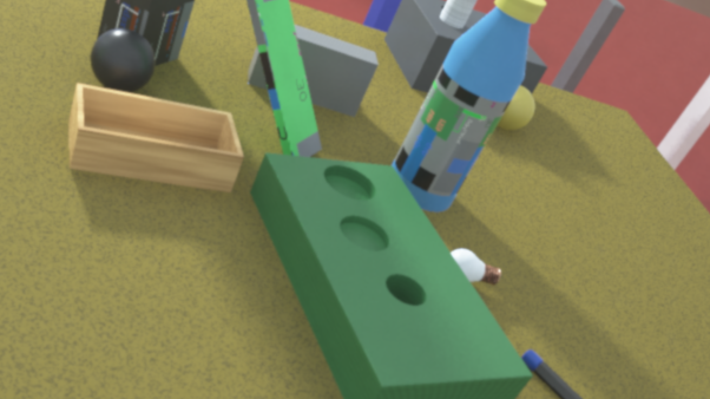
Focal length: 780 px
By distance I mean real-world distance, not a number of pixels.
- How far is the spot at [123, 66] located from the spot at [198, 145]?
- 7.0 centimetres
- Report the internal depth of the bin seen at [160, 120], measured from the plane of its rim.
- 2.5 centimetres
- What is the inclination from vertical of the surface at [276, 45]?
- 37 degrees
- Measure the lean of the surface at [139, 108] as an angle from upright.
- 0 degrees
